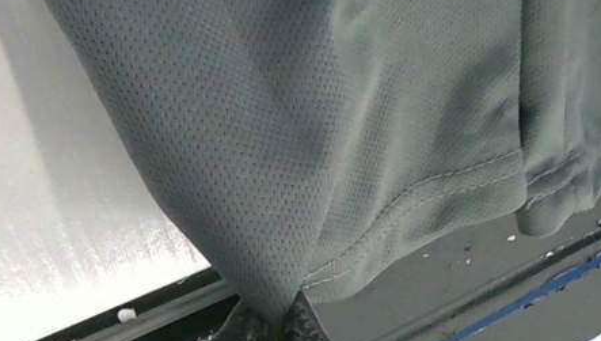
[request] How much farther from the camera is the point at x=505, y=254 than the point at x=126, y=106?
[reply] 12.1 centimetres.
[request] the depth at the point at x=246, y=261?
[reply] 12.3 centimetres.
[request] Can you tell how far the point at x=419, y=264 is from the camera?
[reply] 21.1 centimetres.
